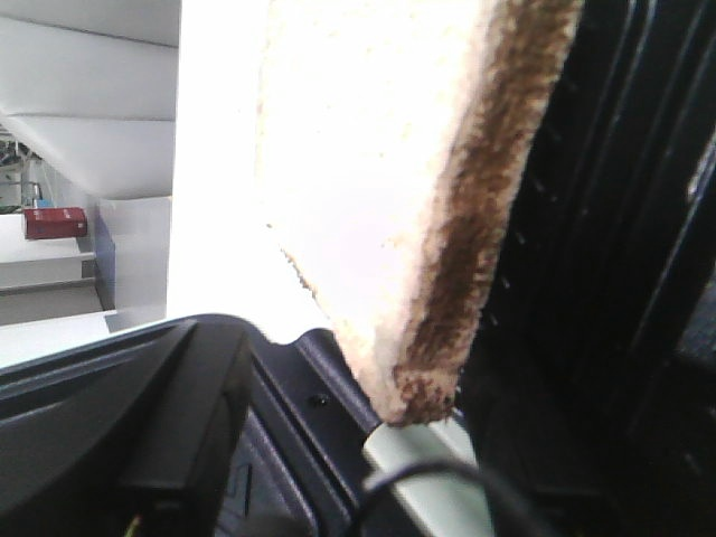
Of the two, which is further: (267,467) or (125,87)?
(125,87)

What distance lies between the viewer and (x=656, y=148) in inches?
4.18

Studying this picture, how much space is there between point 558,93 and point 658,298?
4.8 centimetres

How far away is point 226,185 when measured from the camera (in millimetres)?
445

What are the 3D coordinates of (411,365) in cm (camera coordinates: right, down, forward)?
(1.0, 2.4, 10.6)

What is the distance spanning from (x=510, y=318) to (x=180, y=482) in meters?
0.092

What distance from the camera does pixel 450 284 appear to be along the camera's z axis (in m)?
0.101

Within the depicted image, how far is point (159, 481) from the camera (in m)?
0.071

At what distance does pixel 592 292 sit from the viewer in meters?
0.120

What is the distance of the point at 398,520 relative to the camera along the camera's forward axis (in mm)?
142

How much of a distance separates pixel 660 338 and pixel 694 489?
0.098 ft

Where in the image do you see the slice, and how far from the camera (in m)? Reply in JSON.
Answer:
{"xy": [380, 190], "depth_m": 0.116}

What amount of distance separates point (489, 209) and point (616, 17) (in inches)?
1.96

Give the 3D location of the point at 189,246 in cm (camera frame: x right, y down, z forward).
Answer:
(-16.6, 0.3, 53.8)

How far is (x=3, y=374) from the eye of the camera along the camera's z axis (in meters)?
0.179

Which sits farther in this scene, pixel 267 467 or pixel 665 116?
pixel 267 467

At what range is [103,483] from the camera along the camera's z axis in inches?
2.75

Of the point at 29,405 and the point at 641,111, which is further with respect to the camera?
the point at 29,405
